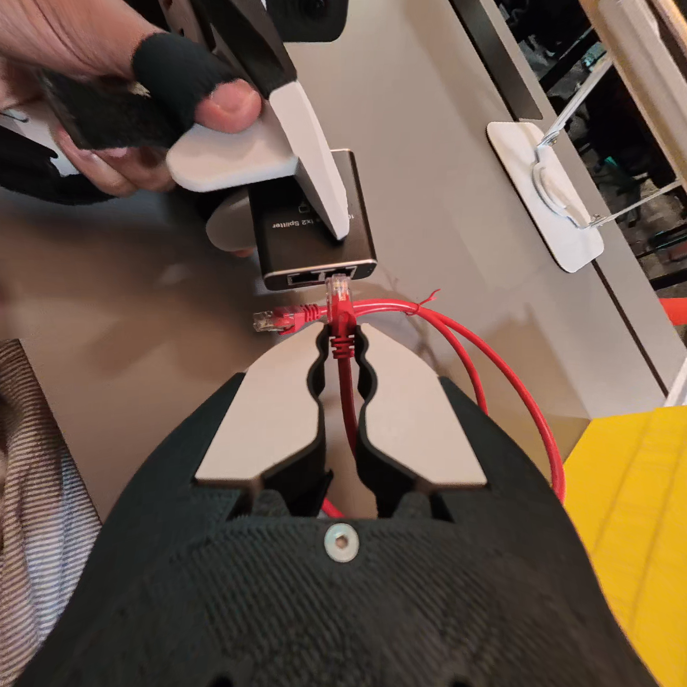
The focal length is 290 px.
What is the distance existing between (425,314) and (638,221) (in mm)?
4242

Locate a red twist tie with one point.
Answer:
[418,305]

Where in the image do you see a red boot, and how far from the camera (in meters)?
(291, 320), 0.158 meters

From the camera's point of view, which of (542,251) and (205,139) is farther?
(542,251)

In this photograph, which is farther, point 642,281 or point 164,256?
point 642,281

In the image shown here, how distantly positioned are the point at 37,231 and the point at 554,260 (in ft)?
1.568

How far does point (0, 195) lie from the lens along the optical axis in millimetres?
135

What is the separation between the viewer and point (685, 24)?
0.235m

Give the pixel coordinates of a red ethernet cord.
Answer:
[347, 401]

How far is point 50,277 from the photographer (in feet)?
0.446

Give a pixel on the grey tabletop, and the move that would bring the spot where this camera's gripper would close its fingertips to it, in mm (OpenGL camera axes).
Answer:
[427,156], offset (89, 190, -157)

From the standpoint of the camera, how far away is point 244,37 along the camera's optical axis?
0.105m

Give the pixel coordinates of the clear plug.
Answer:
[337, 288]

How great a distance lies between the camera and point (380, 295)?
0.734ft

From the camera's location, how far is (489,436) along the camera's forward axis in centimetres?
7.6

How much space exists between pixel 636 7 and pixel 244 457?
0.441m

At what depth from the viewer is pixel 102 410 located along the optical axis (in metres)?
0.132

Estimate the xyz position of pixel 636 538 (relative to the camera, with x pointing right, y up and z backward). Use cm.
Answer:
(17.4, -11.6, -17.2)

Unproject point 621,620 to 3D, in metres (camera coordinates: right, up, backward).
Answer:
(0.136, -0.136, -0.141)

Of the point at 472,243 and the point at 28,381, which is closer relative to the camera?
the point at 28,381

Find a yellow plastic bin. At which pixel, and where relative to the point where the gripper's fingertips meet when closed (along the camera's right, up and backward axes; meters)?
(628, 520), offset (0.182, -0.120, -0.038)

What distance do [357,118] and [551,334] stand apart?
11.73 inches

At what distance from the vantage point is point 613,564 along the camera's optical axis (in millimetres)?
166
